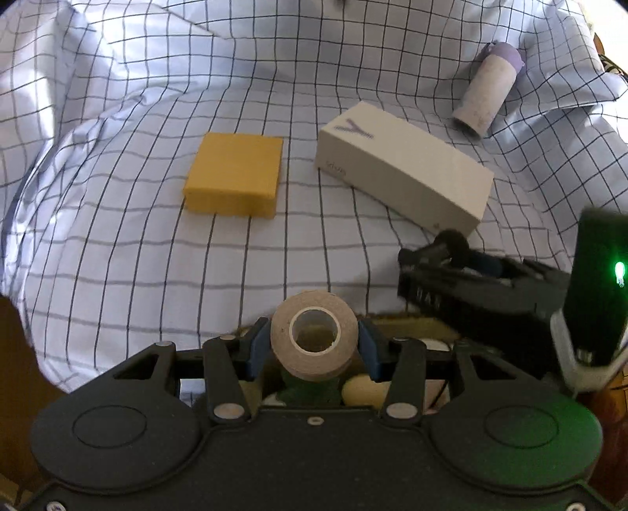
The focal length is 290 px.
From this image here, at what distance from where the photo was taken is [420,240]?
0.265 meters

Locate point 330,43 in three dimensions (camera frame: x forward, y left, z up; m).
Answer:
(0.356, -0.019, 0.318)

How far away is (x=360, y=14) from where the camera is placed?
322 millimetres

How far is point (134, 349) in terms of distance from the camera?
192 millimetres

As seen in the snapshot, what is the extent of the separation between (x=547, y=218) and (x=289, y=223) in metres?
0.350

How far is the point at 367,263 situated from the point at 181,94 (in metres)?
0.363

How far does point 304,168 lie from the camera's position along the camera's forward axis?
0.305 m

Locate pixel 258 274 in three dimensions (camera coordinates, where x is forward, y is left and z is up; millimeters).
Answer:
(232, 48, -15)

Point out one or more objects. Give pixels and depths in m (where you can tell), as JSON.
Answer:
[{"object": "white core", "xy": [315, 339]}, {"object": "mustard-yellow rectangular block", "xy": [234, 175], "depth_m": 0.244}]

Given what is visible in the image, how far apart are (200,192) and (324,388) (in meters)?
0.187

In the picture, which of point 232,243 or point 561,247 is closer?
point 232,243

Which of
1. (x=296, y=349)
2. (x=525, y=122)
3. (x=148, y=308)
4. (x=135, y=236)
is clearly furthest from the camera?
(x=525, y=122)

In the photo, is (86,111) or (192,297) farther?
(86,111)

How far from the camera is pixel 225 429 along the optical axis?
2.09 inches

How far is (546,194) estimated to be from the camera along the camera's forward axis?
1.045 feet

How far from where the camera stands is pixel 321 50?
0.368 m

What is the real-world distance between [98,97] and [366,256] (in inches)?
16.48

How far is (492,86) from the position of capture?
1.093 ft
